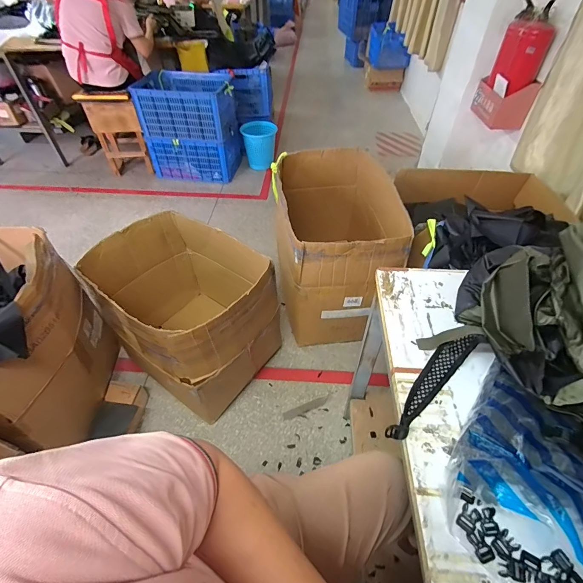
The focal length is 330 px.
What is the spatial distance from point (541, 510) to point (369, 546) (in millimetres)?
266

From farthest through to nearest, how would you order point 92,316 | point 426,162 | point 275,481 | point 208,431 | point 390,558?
point 426,162, point 208,431, point 92,316, point 390,558, point 275,481

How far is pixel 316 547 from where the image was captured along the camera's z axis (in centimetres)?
48.5

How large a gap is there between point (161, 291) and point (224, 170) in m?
1.21

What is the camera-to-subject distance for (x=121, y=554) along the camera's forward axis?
171 millimetres

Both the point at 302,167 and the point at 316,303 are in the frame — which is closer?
the point at 316,303

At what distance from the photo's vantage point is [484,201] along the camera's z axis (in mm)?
1426

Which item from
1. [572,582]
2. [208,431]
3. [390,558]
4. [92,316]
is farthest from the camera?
[208,431]

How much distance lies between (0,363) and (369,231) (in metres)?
1.51

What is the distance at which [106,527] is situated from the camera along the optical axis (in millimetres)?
170

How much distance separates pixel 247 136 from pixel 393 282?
2082mm

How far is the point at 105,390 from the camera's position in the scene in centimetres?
118.9

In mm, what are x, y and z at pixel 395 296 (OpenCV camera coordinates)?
(223, 10, 701)

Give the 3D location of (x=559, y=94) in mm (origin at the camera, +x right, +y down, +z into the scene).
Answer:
(1036, -761, 1263)

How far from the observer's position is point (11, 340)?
728mm

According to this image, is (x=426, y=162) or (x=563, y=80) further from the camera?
(x=426, y=162)

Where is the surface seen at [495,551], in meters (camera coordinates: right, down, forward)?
(0.254, 0.324, 0.407)

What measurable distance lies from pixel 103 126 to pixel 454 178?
214.0 centimetres

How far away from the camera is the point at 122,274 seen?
1283 millimetres

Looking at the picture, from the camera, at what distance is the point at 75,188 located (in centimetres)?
227.6

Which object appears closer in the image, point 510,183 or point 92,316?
point 92,316

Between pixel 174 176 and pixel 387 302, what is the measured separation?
7.233 ft

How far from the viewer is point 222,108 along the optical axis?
83.37 inches
